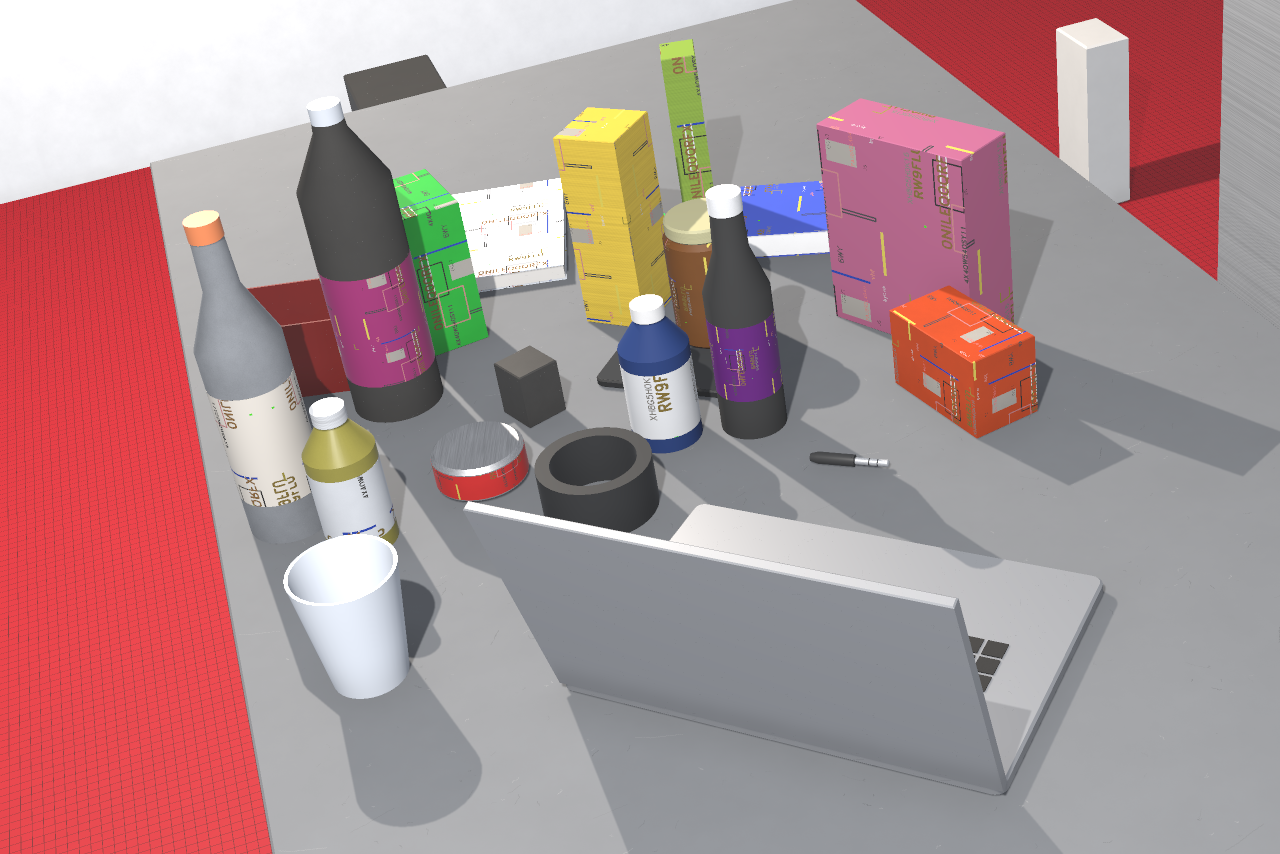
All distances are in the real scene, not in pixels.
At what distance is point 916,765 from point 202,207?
4.366 ft

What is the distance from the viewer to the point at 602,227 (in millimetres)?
1815

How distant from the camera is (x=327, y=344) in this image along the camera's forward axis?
1818 millimetres

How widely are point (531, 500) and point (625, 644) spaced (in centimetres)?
34.5

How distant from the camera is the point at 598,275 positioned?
1.85 metres

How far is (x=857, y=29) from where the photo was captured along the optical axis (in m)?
2.44

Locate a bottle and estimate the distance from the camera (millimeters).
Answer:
[741,325], 1604 millimeters

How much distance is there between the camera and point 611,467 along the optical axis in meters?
1.64

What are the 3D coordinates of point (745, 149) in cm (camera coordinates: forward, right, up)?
(218.2, 12.3, 32.5)

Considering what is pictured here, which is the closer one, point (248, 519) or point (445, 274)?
point (248, 519)

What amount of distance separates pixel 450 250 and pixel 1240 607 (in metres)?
0.83

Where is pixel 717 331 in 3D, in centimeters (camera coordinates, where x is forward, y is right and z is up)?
(161.6, 6.7, 8.3)

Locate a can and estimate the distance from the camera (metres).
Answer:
[479, 461], 1.639 metres

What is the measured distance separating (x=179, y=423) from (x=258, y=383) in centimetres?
226.6

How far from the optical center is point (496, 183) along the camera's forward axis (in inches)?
86.83

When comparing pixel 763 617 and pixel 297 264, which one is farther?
pixel 297 264

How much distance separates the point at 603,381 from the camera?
177.6cm

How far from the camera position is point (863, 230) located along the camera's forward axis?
174.0cm

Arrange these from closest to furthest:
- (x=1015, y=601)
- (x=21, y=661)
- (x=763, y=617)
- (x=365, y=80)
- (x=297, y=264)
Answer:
1. (x=763, y=617)
2. (x=1015, y=601)
3. (x=297, y=264)
4. (x=21, y=661)
5. (x=365, y=80)
